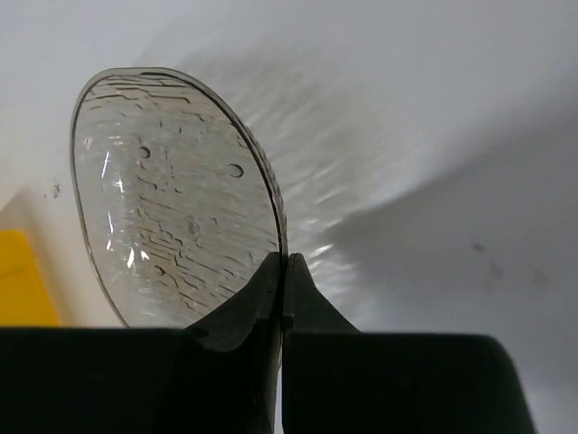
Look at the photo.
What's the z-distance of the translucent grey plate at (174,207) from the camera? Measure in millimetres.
186 mm
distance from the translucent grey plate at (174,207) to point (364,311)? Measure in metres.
0.100 m
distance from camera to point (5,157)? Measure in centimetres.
29.7 cm
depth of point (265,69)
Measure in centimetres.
16.7 cm
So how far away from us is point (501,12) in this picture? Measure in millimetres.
119 mm
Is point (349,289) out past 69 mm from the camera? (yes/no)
yes
